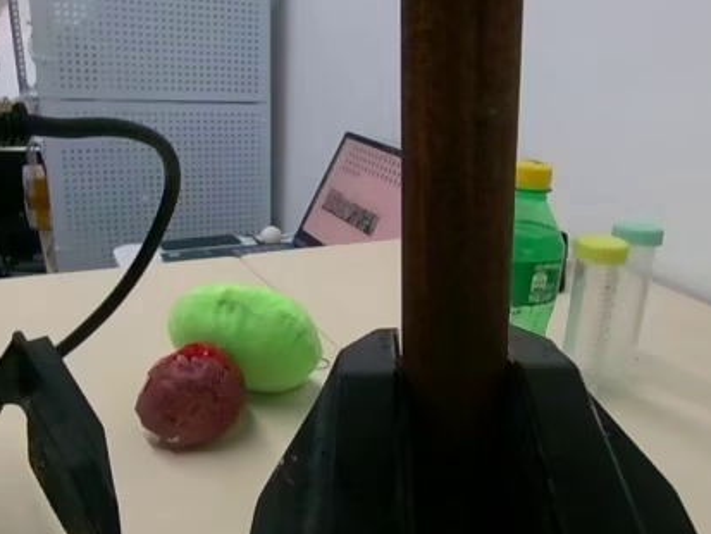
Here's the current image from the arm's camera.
**Give me the direct distance from point (698,286) to point (462,214).
A) 0.183 m
B) 0.366 m
C) 0.732 m
D) 0.092 m**
C

**Relative to the camera, is point (193,447) nearer than point (482,133)?
A) Yes
B) No**
B

**Check whether point (352,197) lies at a greater depth than point (517,78).
A) No
B) Yes**
B

**Compare the depth of point (698,286) and point (462,214). Which is farther?
A) point (462,214)
B) point (698,286)**
B

**Along the viewing direction, how far away is point (546,360)?
A) 0.076 m
B) 0.042 m
C) 0.140 m
D) 0.023 m**
A

**In three-dimensional space, how far apart are point (352,197) and point (546,360)?
A) 0.651 m
B) 1.143 m**
B

**How much distance lies between point (517,78) and point (193,447), point to point?
A) 0.063 m
B) 0.112 m
C) 0.363 m
D) 0.202 m**
C

